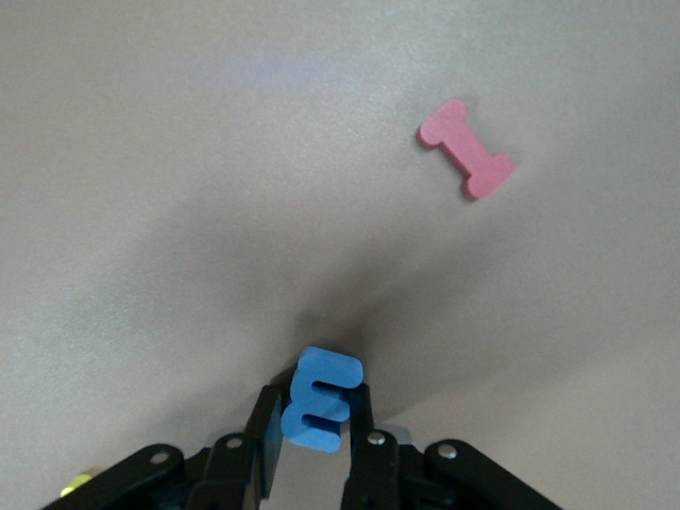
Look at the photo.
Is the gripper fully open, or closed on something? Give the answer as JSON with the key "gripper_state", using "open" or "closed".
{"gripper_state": "closed"}
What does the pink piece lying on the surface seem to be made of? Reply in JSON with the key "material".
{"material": "foam"}
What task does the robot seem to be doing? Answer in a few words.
Picking up or placing letters
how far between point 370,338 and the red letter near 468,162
Somewhere around 2.8 inches.
